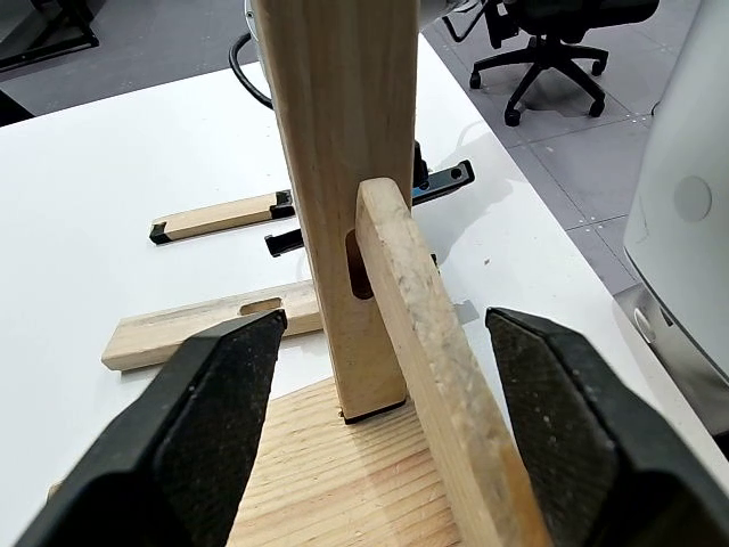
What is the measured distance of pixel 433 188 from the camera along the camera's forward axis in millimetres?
230

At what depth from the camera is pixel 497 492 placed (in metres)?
0.07

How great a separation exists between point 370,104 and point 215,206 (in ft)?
0.94

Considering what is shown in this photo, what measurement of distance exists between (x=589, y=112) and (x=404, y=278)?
1.72 m

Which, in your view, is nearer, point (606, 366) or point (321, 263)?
point (606, 366)

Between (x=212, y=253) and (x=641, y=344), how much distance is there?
340 millimetres

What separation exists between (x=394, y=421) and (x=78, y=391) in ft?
0.77

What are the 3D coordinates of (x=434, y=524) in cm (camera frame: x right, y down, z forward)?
(2.9, 11.0, 16.5)

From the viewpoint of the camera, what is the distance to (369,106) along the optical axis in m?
0.09

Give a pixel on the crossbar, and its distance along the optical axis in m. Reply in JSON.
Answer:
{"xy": [424, 341], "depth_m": 0.077}

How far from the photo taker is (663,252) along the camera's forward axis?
188mm

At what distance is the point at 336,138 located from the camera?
9.4cm

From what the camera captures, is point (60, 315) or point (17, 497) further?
point (60, 315)

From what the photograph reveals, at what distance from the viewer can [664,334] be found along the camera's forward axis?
22.1 cm

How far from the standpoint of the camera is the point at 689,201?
0.16 m

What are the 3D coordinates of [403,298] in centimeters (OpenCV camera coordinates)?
(0.7, 0.1, 8.1)

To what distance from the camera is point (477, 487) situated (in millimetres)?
68
